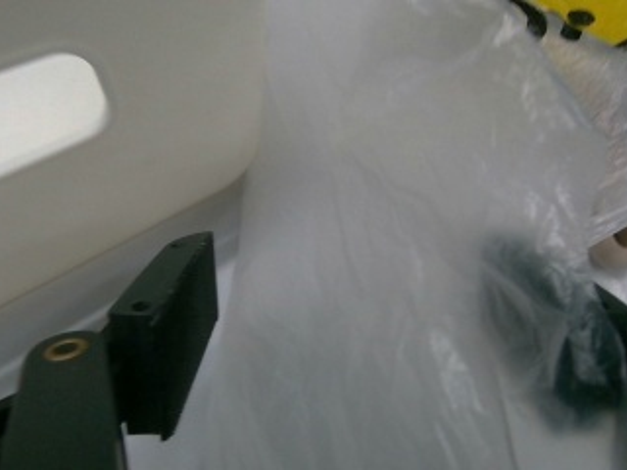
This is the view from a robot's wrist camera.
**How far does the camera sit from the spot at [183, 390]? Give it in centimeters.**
Around 7.6 cm.

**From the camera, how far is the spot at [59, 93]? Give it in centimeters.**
The spot at [59, 93] sits about 18.0 cm away.

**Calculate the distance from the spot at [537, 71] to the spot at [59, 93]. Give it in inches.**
Best guess: 8.3 in.

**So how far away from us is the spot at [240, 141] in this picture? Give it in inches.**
I'd estimate 5.4 in.

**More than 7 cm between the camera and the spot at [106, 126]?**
yes

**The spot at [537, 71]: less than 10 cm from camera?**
no

